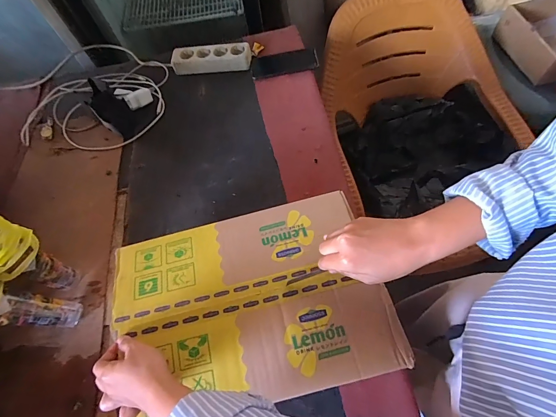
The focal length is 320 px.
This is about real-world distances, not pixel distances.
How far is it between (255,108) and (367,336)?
56.4 centimetres

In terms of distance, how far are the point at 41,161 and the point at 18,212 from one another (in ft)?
0.416

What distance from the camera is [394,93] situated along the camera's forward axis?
1038 millimetres

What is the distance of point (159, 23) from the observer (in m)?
0.999

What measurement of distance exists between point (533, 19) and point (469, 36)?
1.152ft

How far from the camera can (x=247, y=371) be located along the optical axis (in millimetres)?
364

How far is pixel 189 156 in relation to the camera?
704mm

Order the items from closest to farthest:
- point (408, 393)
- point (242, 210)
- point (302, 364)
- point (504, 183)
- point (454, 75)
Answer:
point (504, 183)
point (302, 364)
point (408, 393)
point (242, 210)
point (454, 75)

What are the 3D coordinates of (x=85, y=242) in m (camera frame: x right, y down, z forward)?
(-0.380, 0.068, 0.626)

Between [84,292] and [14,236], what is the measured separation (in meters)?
0.160

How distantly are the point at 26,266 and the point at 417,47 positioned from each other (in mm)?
1115

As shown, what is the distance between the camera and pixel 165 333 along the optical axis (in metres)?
0.387

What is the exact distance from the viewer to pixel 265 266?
1.372ft

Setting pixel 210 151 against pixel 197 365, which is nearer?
pixel 197 365

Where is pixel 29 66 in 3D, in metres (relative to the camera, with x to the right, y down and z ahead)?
(-0.729, -0.416, 0.928)

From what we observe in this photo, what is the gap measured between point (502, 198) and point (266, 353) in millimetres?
295

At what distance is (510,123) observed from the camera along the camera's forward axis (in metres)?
0.928

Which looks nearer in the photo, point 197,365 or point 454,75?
point 197,365

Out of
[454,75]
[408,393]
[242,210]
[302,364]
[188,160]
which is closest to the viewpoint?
[302,364]

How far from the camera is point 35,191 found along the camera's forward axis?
0.706 metres

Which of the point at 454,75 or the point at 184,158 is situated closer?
the point at 184,158

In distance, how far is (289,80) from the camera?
2.505ft

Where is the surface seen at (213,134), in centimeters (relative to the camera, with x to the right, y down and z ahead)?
(-15.0, -17.1, 73.1)
